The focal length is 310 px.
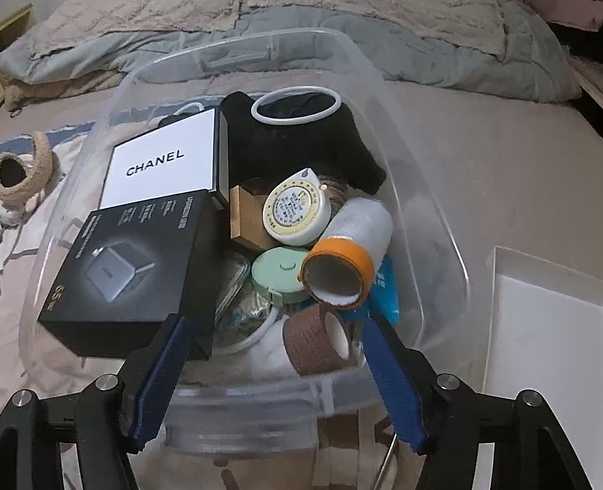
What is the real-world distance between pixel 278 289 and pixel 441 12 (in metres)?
0.806

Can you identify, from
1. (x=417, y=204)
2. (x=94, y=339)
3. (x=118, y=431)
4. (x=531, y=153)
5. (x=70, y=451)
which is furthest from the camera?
(x=531, y=153)

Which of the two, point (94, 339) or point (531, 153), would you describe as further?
point (531, 153)

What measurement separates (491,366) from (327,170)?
28.7cm

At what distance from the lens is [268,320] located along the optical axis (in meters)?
0.195

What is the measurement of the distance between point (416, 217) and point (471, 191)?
0.335 m

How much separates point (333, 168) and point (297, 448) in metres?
0.191

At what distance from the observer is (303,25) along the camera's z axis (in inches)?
23.75

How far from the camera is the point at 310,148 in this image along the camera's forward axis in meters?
0.239

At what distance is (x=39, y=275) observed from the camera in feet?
0.494

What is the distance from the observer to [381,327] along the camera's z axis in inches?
4.14

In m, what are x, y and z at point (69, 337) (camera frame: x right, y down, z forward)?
(-0.128, 0.053, 0.136)

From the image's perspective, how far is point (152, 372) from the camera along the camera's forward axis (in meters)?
0.077

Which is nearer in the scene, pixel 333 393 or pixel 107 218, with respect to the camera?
pixel 333 393

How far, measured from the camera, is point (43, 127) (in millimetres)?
589

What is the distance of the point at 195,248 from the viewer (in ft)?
0.526

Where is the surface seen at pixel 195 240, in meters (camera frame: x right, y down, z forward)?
(-0.057, -0.002, 0.163)

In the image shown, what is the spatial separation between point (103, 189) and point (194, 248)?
138 millimetres

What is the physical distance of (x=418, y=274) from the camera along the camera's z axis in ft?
0.627

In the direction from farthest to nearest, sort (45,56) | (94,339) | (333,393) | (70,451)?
(45,56) > (70,451) > (94,339) > (333,393)

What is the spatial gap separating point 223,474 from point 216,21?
856mm

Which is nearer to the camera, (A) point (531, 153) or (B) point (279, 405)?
(B) point (279, 405)

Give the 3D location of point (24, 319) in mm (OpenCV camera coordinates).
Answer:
(-169, 48, 134)
